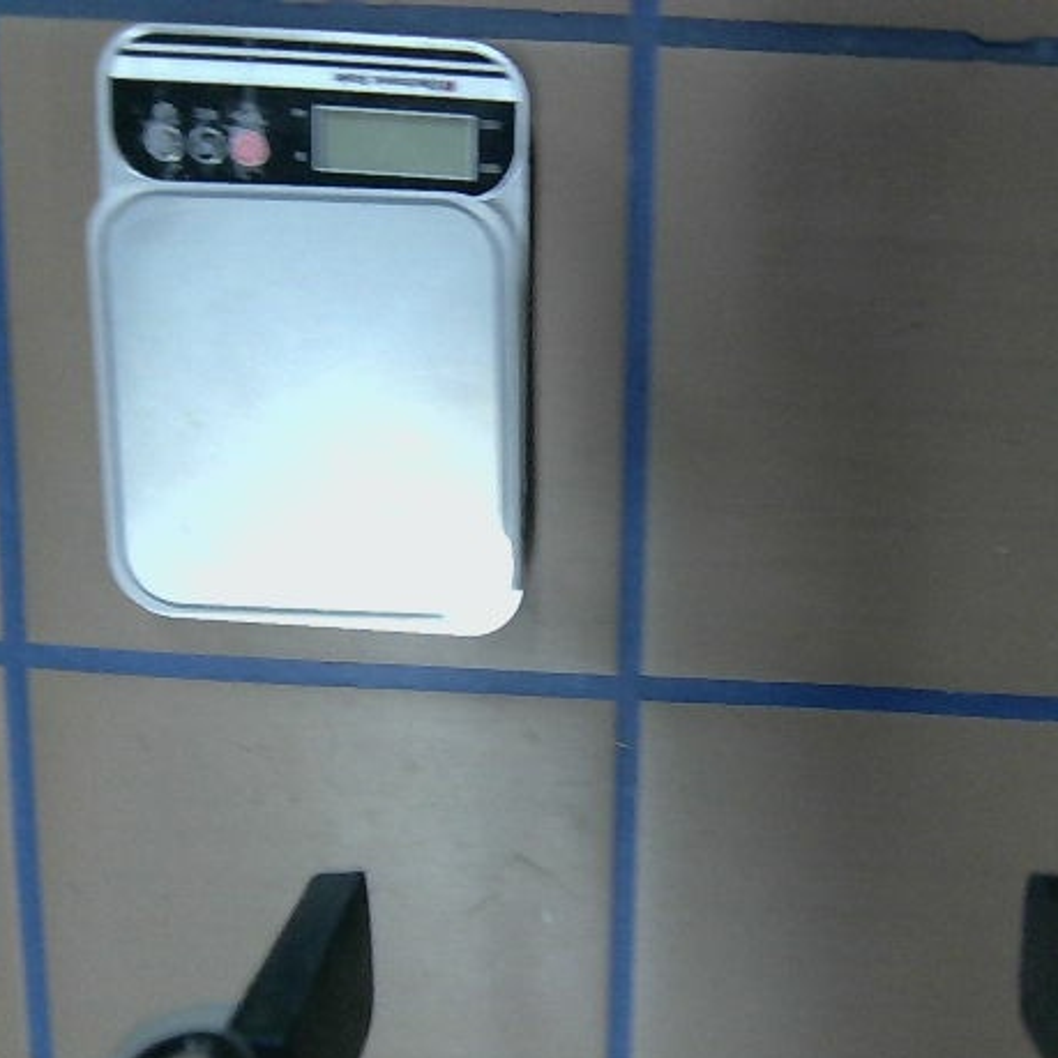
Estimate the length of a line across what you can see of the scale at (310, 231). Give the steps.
Actual size ≈ 14.6 cm
Edge pixels: (96, 326), (527, 332)
Apparent size = √((527 − 96)² + (332 − 326)²) = 431 px
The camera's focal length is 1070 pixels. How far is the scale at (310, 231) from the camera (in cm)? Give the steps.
Depth = focal length × actual size ÷ apparent size = 1070 × 14.6 ÷ 431 = 36.2 cm
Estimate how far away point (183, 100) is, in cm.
36.4
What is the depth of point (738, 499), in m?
0.41
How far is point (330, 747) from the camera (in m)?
0.42
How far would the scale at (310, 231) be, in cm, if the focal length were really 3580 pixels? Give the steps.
Depth = focal length × actual size ÷ apparent size = 3580 × 14.6 ÷ 431 = 121.3 cm
